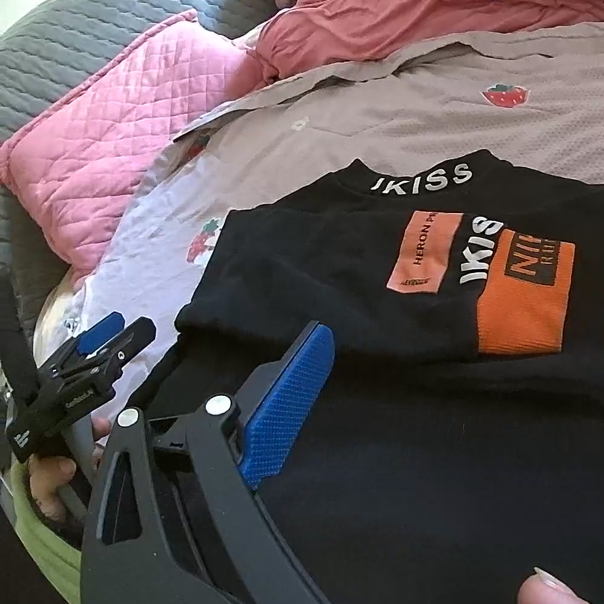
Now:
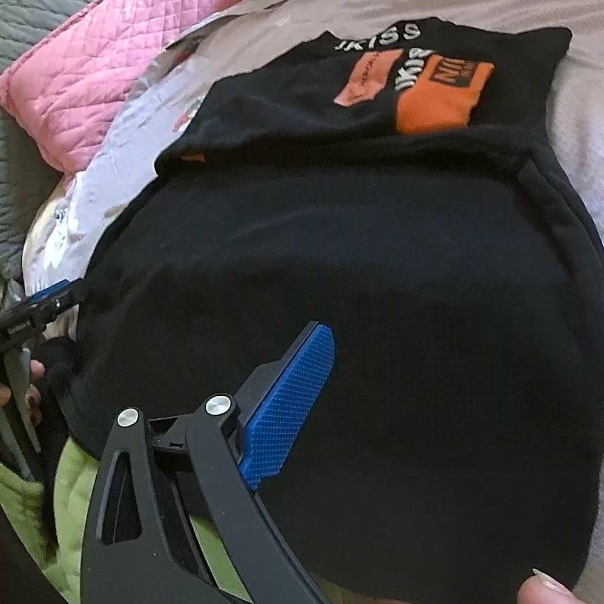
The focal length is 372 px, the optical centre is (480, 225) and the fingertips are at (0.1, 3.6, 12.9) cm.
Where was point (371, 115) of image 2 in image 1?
[441, 330]
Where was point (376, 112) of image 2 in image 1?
[447, 326]
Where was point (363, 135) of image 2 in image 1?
[434, 359]
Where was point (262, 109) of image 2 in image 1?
[296, 287]
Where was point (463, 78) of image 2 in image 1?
[545, 270]
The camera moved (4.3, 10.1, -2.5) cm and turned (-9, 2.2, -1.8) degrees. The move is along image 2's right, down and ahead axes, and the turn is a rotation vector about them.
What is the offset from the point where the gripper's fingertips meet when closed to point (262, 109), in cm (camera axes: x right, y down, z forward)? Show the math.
Match in image 1: (296, 287)
Lens distortion: too large to triangulate
Estimated depth: about 26.2 cm
Right of the camera: about -18.2 cm
Down from the camera: about -9.7 cm
From the fingertips = (right, down, depth) - fingertips = (-18.2, -9.7, 26.2) - (0.1, 3.6, 12.9) = (-18.3, -13.3, 13.3) cm
Would closing now pinch that exact spot? no
